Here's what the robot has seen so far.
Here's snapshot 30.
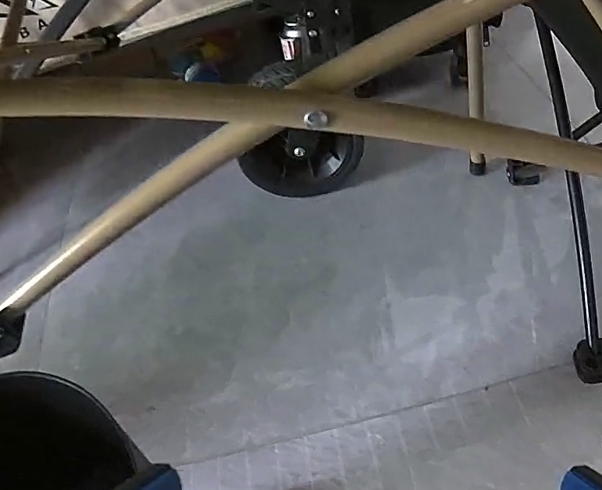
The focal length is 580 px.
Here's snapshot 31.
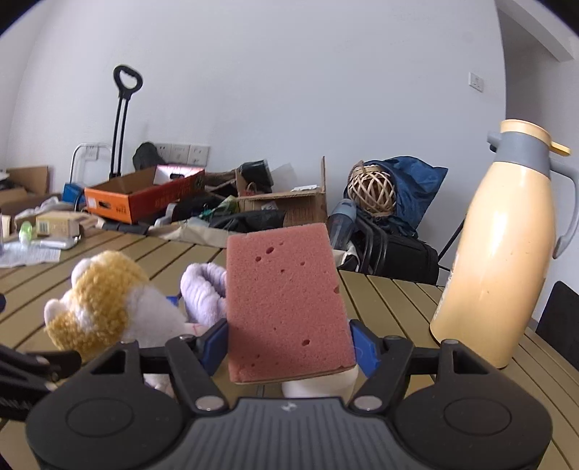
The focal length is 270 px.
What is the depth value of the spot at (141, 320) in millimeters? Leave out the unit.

149

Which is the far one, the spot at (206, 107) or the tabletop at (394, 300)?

spot at (206, 107)

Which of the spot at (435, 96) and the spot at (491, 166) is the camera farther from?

spot at (435, 96)

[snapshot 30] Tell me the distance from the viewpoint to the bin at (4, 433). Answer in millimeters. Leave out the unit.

323

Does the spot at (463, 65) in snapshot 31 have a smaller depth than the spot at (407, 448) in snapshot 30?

No

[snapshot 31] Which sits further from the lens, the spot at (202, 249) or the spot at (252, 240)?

spot at (202, 249)

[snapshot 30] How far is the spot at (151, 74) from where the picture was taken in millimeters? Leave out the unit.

1225

